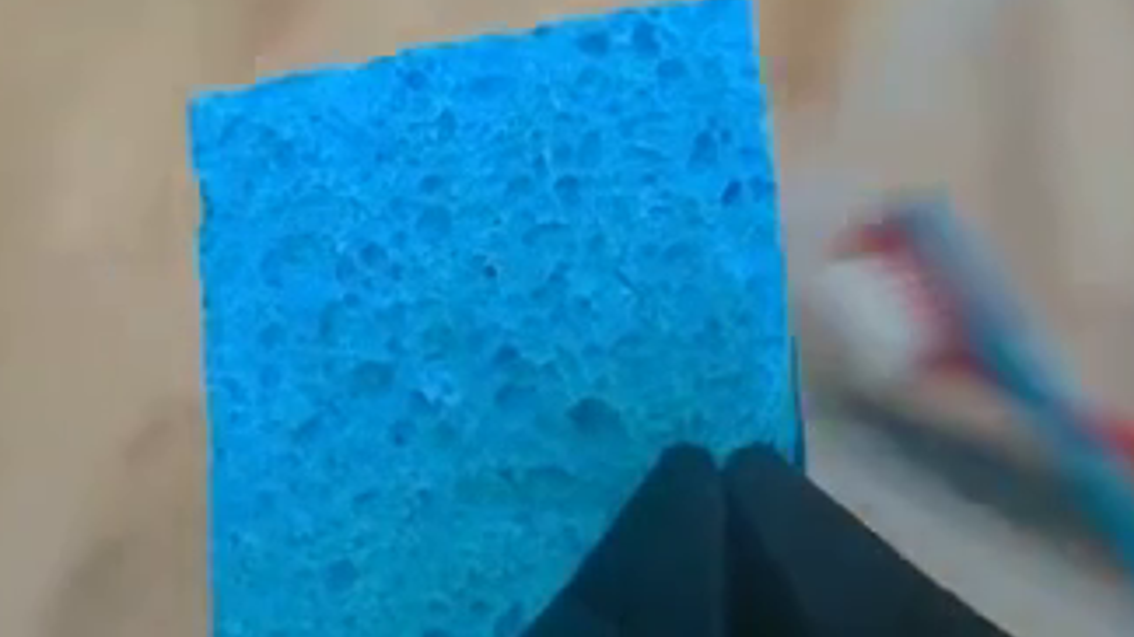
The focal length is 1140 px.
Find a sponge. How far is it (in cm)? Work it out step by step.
Position in the image: (491, 253)
Opposite edges: (209, 394), (788, 339)
Span in pixels = sqrt((788 - 209)**2 + (394 - 339)**2) = 582 px
Real span ~ 5.9 cm
Distance from the camera = focal length * real span / span in pixels = 1140 * 5.9 / 582 = 11.6 cm
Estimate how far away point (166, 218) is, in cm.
33.7
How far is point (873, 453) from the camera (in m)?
0.34
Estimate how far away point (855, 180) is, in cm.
38.9
